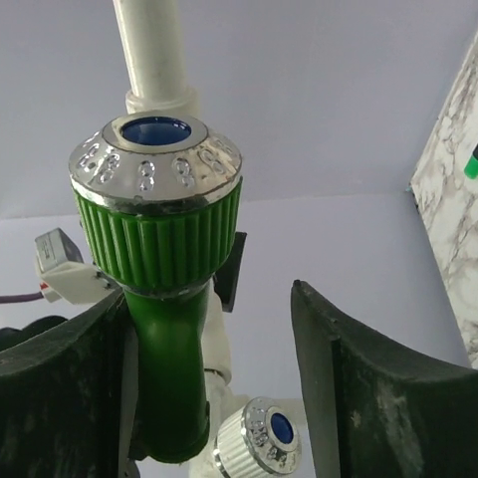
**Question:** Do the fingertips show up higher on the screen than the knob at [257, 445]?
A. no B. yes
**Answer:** B

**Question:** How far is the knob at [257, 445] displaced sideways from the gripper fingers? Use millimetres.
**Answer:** Right by 16 millimetres.

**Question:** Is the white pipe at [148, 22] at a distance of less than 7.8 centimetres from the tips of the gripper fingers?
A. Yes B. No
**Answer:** B

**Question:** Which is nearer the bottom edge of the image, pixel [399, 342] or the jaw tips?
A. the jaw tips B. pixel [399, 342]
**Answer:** B

